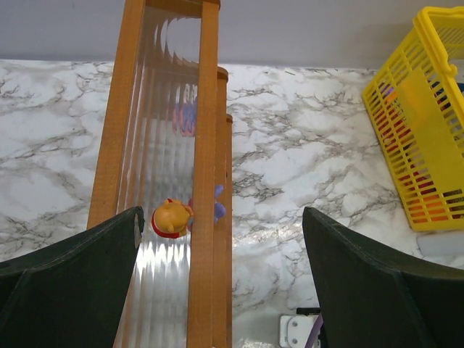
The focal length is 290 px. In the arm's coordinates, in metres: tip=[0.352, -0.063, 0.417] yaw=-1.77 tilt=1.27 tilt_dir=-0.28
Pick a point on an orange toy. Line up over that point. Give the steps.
Orange toy: at (171, 217)
Going straight down, the gripper lands at: (195, 244)
Offset right in the image: about -0.024 m
Offset up in the image: about 0.012 m
Image right, in the arm's axes = (cos(yaw), sin(yaw)) = (cos(-1.77), sin(-1.77)) = (-0.198, -0.980)
Image up, in the arm's axes = (-sin(yaw), cos(yaw)) = (0.980, -0.198)
Move = offset right * image right + offset up * image up = -0.024 * (-0.198, -0.980) + 0.012 * (0.980, -0.198) = (0.017, 0.021) m
Goal = tip + move = (0.352, -0.063) + (0.017, 0.021) = (0.369, -0.042) m
Length of the move = sqrt(0.017^2 + 0.021^2) = 0.027 m
Lined up before the move (within 0.02 m)? 0.027 >= 0.02, so no
